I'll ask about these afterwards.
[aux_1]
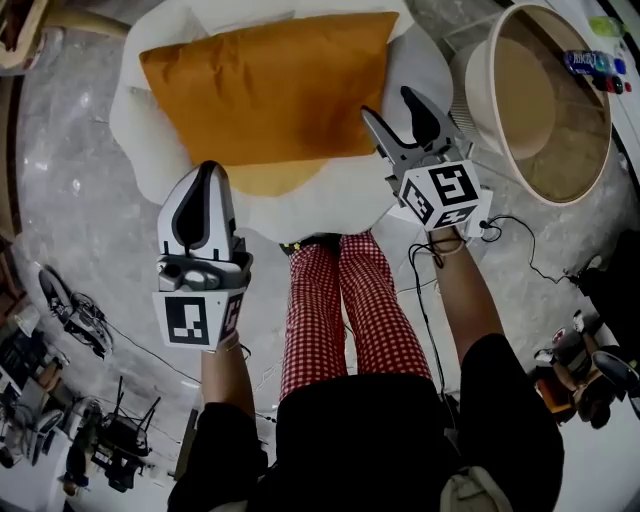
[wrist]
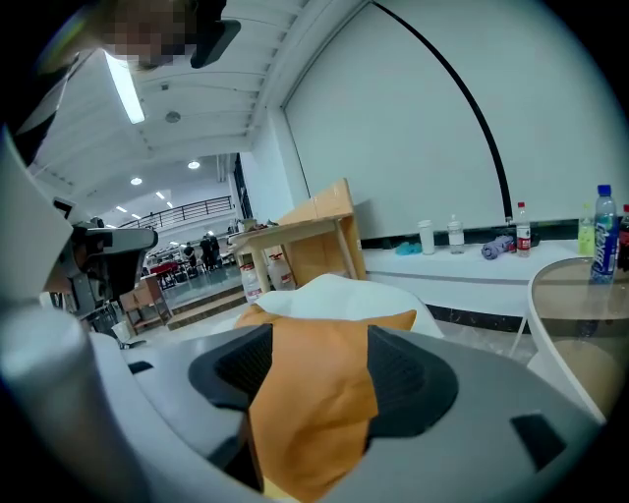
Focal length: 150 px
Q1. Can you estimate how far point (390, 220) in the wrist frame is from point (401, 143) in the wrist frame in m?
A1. 0.55 meters

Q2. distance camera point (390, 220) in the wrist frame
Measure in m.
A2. 1.04 meters

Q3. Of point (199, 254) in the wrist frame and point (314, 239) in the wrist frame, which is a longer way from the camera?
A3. point (199, 254) in the wrist frame

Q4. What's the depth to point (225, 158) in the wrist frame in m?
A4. 5.42 meters

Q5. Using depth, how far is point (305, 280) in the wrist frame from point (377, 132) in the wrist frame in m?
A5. 1.71 meters

